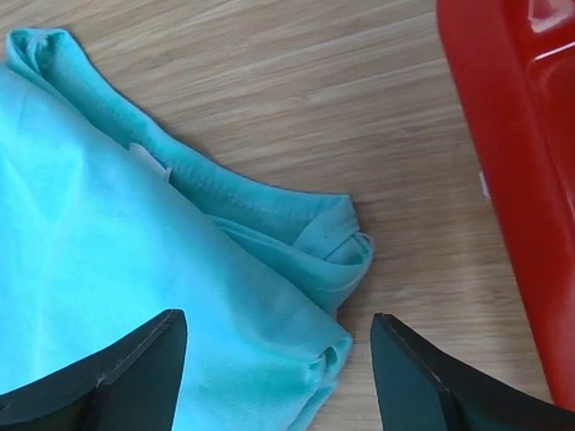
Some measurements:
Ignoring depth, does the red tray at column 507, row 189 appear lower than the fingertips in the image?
No
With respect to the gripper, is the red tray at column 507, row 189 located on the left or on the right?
Right
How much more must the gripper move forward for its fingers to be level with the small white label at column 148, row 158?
Around 100 mm
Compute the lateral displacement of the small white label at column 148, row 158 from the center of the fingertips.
Left by 60 mm
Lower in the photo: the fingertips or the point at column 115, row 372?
The point at column 115, row 372
